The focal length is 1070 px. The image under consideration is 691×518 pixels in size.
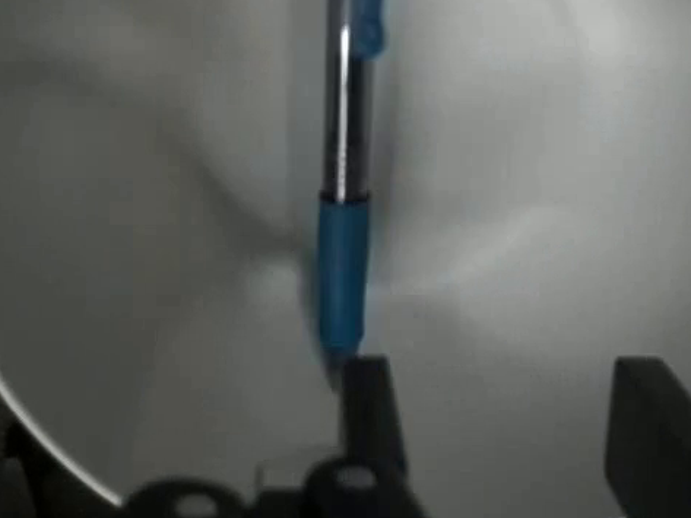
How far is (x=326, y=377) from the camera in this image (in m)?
0.264

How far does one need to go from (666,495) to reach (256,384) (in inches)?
4.89

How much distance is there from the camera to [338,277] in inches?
10.02

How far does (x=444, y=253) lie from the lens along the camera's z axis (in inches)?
10.75

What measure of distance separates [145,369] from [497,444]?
0.278 feet

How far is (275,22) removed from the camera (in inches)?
9.66

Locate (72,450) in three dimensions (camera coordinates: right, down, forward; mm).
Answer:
(-54, 38, 207)

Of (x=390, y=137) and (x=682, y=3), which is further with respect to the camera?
(x=390, y=137)

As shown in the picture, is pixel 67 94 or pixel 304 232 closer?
pixel 67 94

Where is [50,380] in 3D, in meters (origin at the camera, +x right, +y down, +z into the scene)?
(-0.058, 0.024, 0.208)

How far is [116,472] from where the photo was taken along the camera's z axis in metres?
0.214

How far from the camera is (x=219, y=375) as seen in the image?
24.6 centimetres

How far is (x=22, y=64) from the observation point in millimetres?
193

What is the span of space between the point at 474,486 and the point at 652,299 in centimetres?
6.0

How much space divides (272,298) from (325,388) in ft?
0.085

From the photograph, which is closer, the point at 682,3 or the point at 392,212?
the point at 682,3

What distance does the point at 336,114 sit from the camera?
0.781ft
